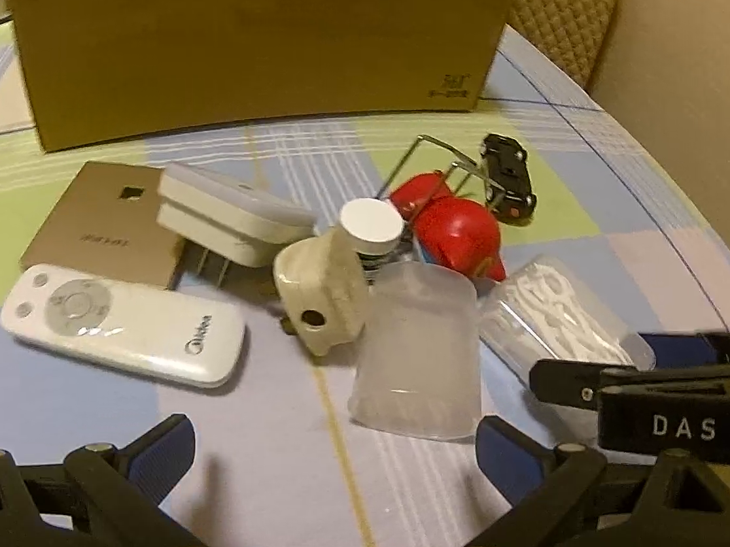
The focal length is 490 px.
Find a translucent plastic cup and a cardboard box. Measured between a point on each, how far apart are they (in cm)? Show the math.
Translucent plastic cup: pixel (419, 352), depth ≈ 21.1 cm
Cardboard box: pixel (161, 16), depth ≈ 22.9 cm
Difference in the image plane ≈ 22.8 cm
Depth difference = 22.9 - 21.1 = 1.8 cm
Distance = sqrt(difference in the image plane^2 + depth difference^2) = sqrt(22.8^2 + 1.8^2) = 22.9 cm
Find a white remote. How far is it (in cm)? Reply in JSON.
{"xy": [143, 329], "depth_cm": 19.6}
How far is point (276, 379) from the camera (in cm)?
20.8
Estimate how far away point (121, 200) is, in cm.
24.7
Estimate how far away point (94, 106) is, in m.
0.26
